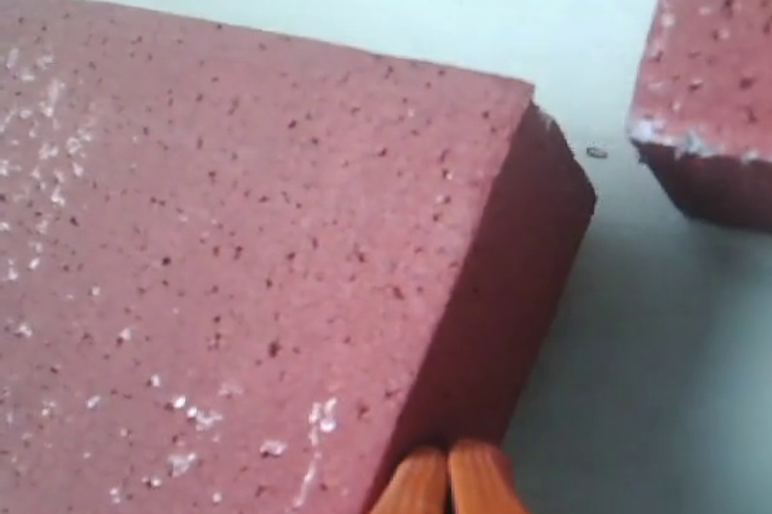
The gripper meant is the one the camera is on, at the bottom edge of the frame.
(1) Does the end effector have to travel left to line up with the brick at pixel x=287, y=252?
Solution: Yes.
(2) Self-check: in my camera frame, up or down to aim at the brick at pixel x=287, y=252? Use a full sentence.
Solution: To aim directly at the brick at pixel x=287, y=252, the end effector must shift, in its own camera frame, up.
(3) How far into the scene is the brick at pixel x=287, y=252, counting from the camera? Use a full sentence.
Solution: In this image, the depth of the brick at pixel x=287, y=252 is roughly 12.4 cm.
